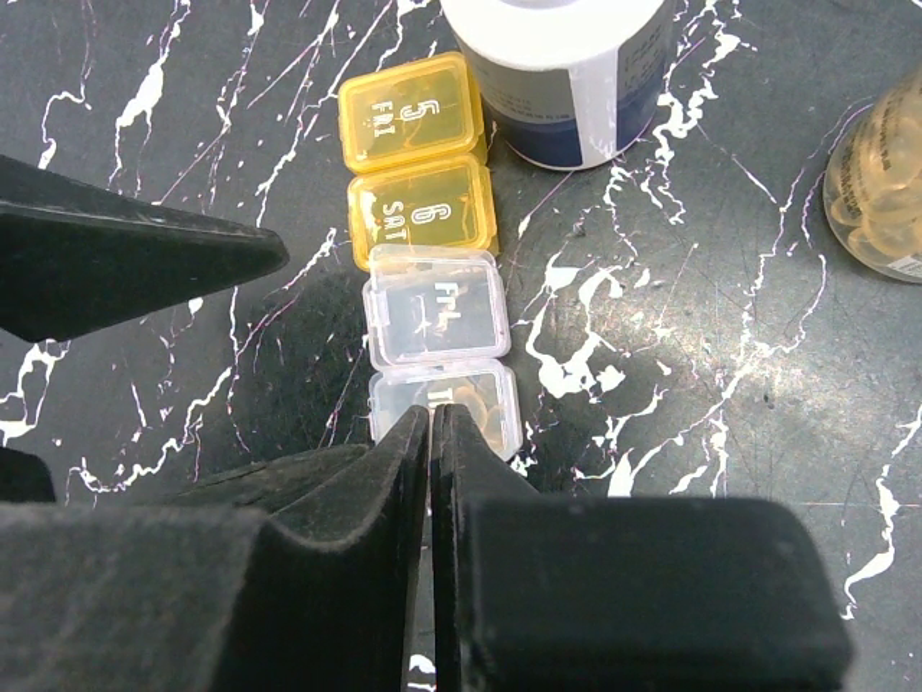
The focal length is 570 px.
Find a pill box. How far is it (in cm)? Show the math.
Location: (414, 111)
Edges: (406, 65), (414, 161)
Size in pixels = √((414 - 406)² + (161 - 65)²) = 96 px
Real size ≈ 2.9 cm
Distance = focal length × real size / size in pixels = 570 × 2.9 / 96 = 17.2 cm
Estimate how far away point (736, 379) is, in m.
0.158
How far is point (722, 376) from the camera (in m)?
0.159
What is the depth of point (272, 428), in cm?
19.4
